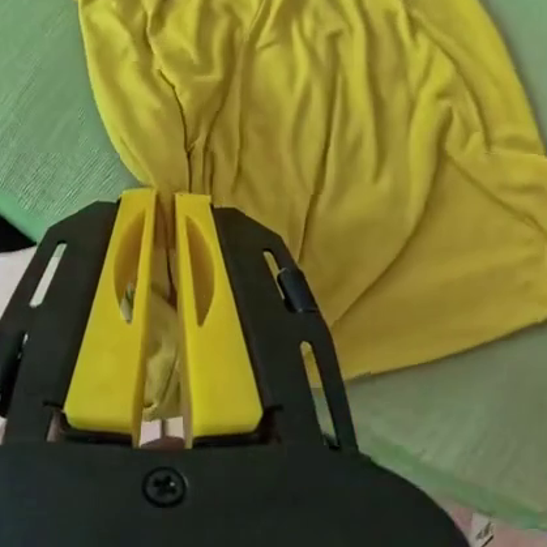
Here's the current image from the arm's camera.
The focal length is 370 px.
From the viewpoint of this photo, point (235, 156) is 0.20 metres away.
Looking through the camera, point (30, 192) is about 0.20 metres away.
The z-distance from the camera to point (174, 81) is 0.18 metres.
Comparing how far point (379, 95) and point (75, 327) are from the camera, the farther is point (379, 95).
A string stretched from point (235, 156) to point (30, 192) would measure 0.14 metres.
The depth of point (353, 145) exceeds that of point (103, 343) by 0.14 metres.
